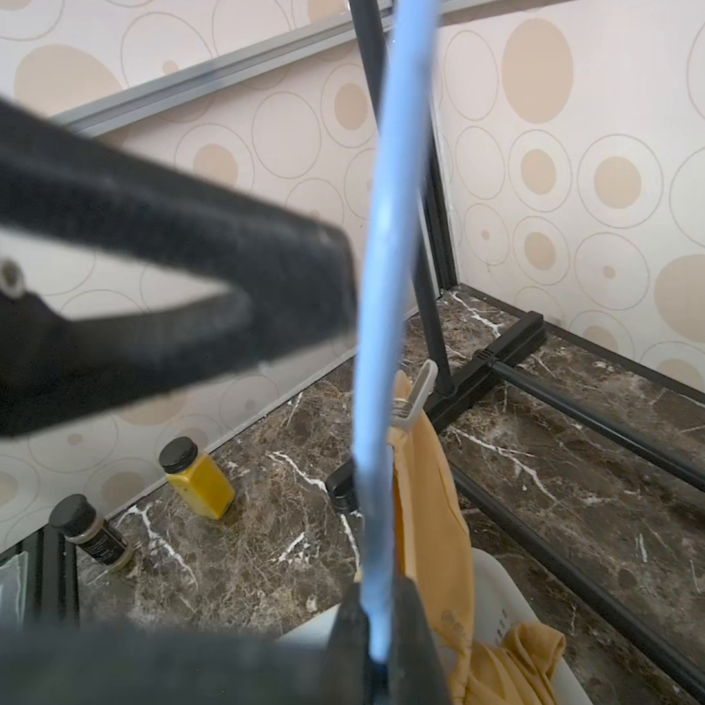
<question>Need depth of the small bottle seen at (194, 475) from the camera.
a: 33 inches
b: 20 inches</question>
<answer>b</answer>
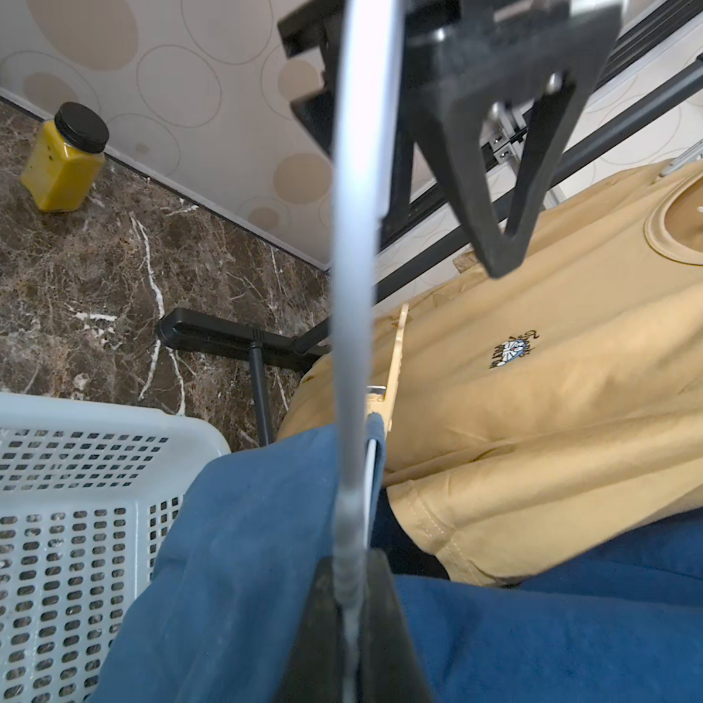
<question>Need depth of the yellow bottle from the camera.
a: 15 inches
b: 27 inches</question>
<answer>a</answer>
